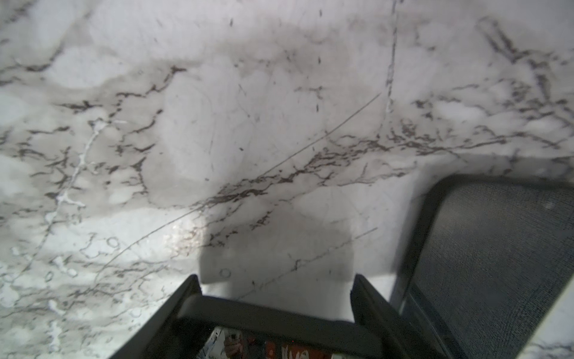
* **estimated depth of point (152,132):** 8 cm
* **point (433,56) depth (from camera):** 7 cm
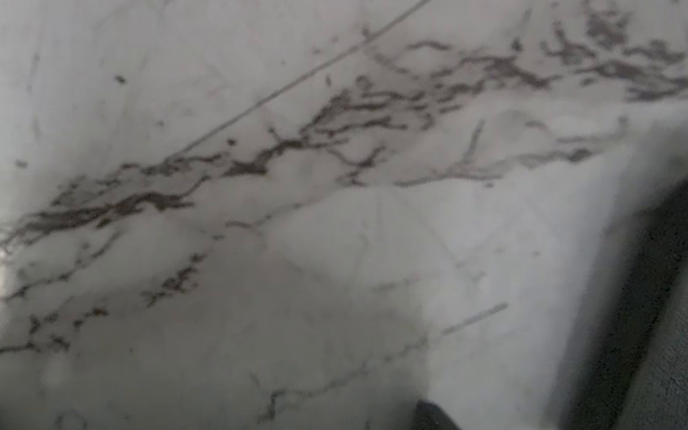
* **estimated depth of point (227,387):** 8 cm
* **point (1,306) depth (from camera):** 7 cm
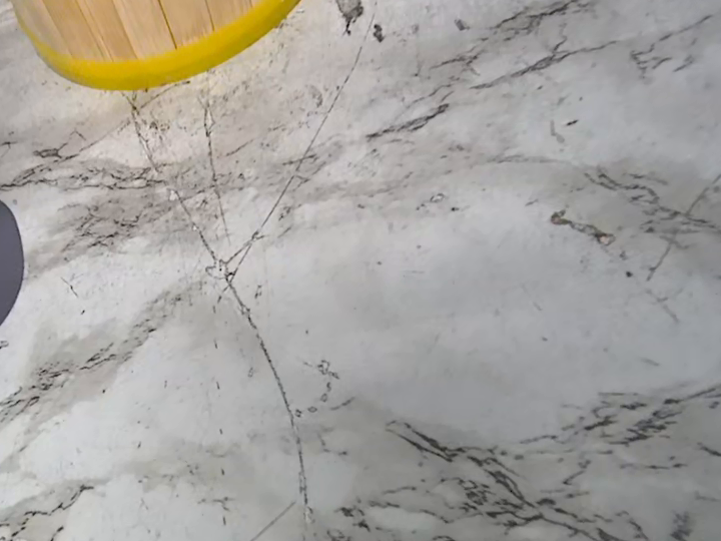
* **estimated depth of point (319,132):** 29 cm
* **point (295,277) depth (from camera):** 26 cm
